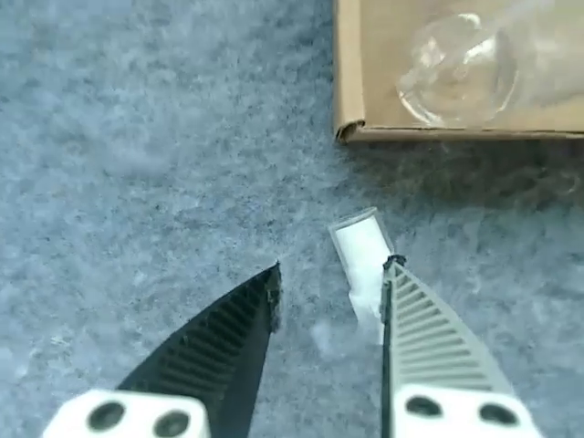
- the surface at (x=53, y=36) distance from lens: 143 mm
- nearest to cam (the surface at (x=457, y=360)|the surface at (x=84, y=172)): the surface at (x=457, y=360)
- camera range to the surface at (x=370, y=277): 140 mm
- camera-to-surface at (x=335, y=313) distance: 146 mm
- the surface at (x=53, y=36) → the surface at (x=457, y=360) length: 160 mm
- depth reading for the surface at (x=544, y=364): 145 mm
